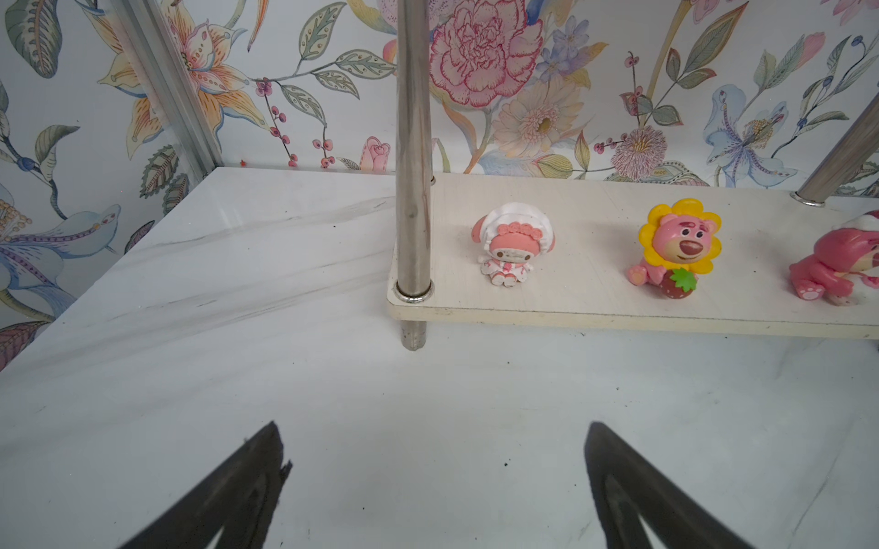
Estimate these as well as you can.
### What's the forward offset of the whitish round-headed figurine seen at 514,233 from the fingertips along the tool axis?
13.5 centimetres.

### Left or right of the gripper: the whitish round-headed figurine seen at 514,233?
Right.

